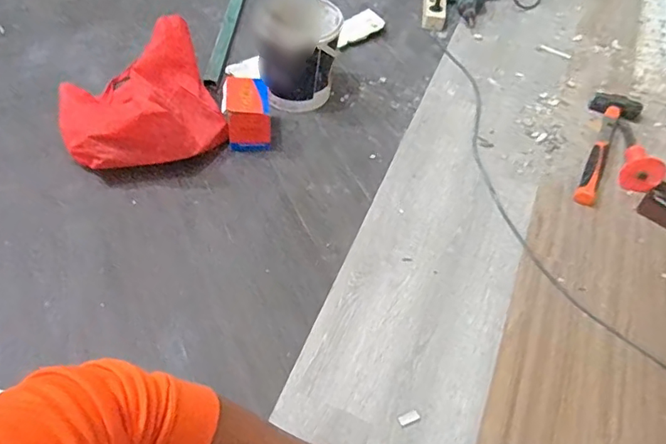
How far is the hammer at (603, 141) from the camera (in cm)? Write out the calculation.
Edges: (626, 97), (574, 200)
Physical span across the view ≈ 25.6 cm
Span in the image = √((626 - 574)² + (200 - 97)²) = 115 px
Focal length ≈ 500 px
Distance from the camera = focal length × physical span / span in the image = 500 × 25.6 / 115 = 111.3 cm
